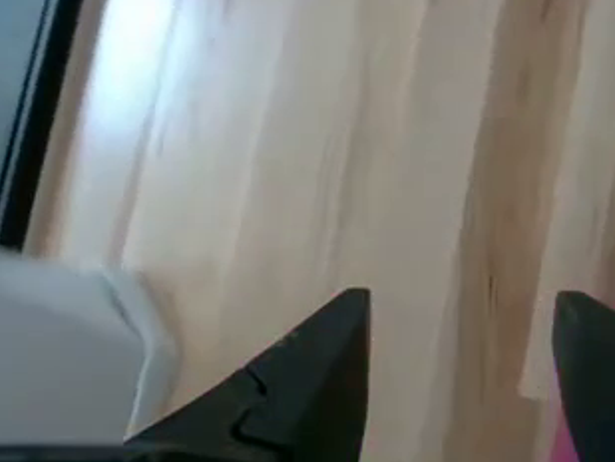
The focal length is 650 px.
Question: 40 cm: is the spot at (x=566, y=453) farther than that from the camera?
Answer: No

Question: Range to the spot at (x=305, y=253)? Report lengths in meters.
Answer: It's roughly 0.357 m from the lens.

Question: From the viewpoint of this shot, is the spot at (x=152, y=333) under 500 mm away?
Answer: Yes

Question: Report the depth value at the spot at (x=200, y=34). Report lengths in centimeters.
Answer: 41.8 cm from the camera.

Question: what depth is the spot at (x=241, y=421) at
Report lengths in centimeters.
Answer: Approximately 6.5 cm.

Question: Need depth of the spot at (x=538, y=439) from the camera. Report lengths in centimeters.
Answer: Maybe 27.9 cm.

